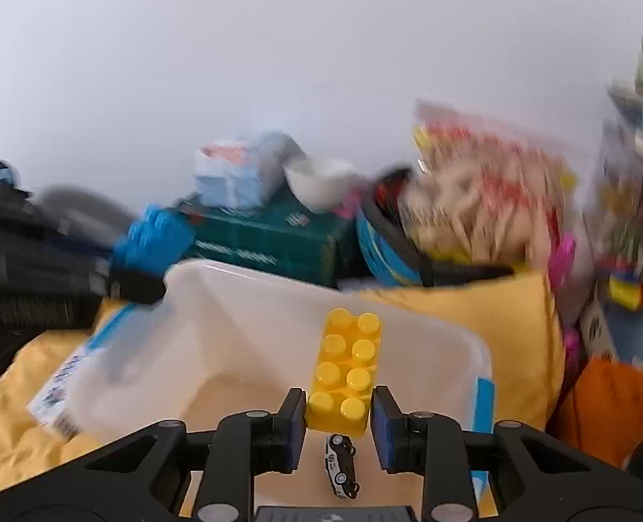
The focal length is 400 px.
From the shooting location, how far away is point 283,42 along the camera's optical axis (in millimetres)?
593

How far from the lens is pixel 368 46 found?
1.816ft

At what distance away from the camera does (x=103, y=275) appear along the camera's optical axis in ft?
0.458

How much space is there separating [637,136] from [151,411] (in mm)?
487

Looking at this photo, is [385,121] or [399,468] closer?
[399,468]

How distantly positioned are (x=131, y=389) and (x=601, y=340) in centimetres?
56.5

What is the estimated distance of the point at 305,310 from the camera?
1.058ft

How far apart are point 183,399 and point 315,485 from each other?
0.154 m

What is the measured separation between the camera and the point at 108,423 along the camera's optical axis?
0.236 m

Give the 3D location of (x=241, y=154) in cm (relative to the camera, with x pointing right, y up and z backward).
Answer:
(-11.4, 15.4, -54.8)

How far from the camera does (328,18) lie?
0.550 metres

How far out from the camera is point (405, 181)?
0.547m

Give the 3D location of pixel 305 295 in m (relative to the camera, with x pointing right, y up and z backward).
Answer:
(-0.012, -0.027, -0.316)

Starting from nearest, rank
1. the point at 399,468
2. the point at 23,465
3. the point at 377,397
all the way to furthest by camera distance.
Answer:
the point at 399,468 → the point at 377,397 → the point at 23,465

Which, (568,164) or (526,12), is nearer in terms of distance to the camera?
(526,12)

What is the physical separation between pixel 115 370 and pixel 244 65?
56.6 cm

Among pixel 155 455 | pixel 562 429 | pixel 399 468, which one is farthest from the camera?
pixel 562 429

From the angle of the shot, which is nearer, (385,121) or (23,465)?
(23,465)

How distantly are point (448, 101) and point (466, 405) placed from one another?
18.50 inches

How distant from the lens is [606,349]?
1.381 ft

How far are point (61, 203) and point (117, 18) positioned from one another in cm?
57.4

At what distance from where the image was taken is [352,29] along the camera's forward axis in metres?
0.547

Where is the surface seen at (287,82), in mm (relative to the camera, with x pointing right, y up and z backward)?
(-60, 305, -626)
